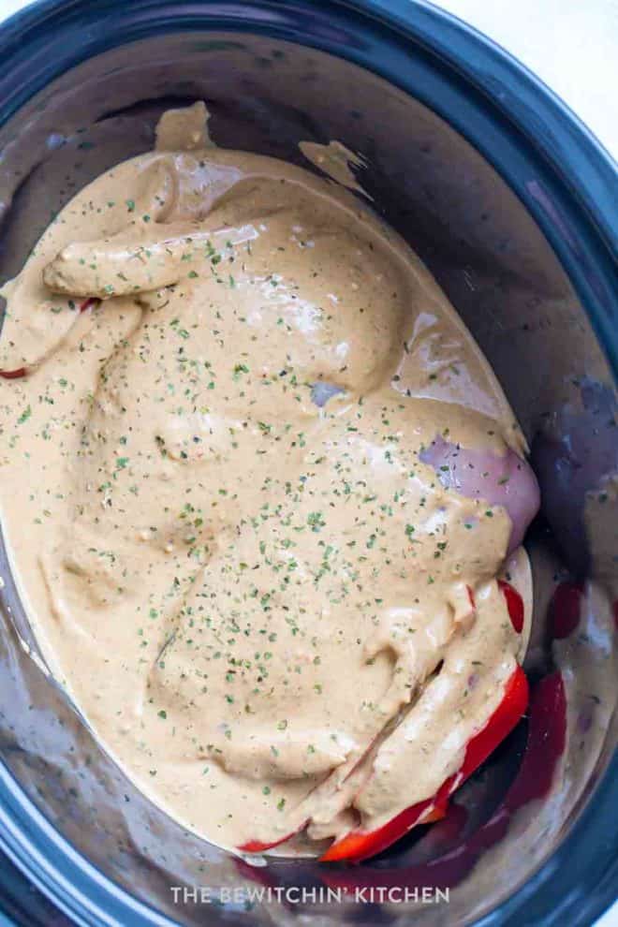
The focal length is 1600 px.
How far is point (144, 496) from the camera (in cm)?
52.0
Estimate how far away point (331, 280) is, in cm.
52.0
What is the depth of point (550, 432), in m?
0.51
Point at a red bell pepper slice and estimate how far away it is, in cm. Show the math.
Location: (438, 802)
Endpoints: (320, 860), (526, 698)
Span in the image = sqrt((526 - 320)^2 + (860 - 698)^2) = 262 px
Real span ≈ 8.5 cm
Distance from the camera = focal length * real span / span in the image = 1600 * 8.5 / 262 = 51.9 cm
